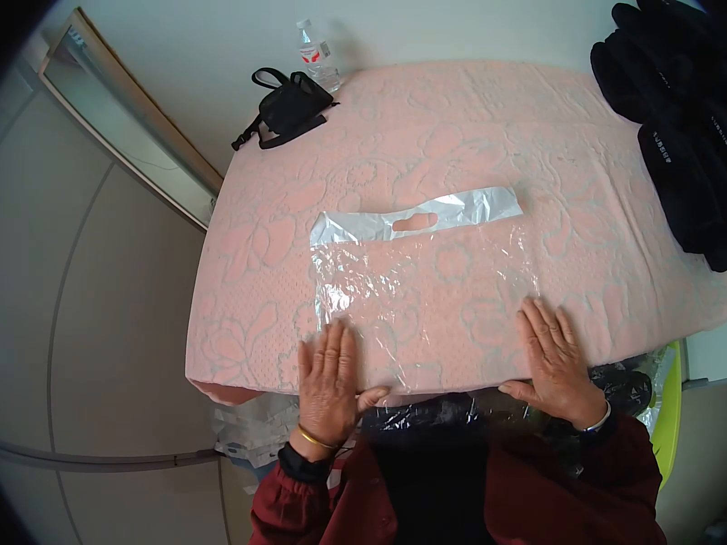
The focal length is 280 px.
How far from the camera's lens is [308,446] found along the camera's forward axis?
29.1 centimetres

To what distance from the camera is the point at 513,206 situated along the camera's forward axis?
34.4cm

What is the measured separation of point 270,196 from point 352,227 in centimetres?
22.2

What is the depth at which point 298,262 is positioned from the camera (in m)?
0.43

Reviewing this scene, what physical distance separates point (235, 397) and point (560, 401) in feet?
1.98

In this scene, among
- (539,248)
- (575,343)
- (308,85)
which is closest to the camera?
(575,343)

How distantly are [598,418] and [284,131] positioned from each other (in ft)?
2.56

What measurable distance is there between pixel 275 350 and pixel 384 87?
629 mm

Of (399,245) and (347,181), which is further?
(347,181)

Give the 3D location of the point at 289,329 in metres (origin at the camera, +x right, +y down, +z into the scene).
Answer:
(-0.109, 0.083, 0.394)

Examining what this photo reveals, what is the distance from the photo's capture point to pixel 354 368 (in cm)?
34.4

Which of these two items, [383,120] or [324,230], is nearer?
[324,230]

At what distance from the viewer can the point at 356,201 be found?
0.46 m

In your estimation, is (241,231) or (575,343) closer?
(575,343)

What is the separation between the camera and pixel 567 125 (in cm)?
41.8

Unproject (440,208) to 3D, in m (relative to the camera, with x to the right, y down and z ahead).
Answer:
(0.106, -0.089, 0.370)

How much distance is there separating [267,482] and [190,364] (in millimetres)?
253

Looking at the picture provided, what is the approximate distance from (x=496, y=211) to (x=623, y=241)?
249 mm

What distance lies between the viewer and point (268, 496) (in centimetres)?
26.2

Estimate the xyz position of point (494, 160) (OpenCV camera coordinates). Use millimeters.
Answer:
(227, -201, 423)

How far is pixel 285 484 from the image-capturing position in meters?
0.27

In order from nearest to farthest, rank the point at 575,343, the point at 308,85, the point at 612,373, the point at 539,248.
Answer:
the point at 575,343 < the point at 539,248 < the point at 612,373 < the point at 308,85

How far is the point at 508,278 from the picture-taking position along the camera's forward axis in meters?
0.34
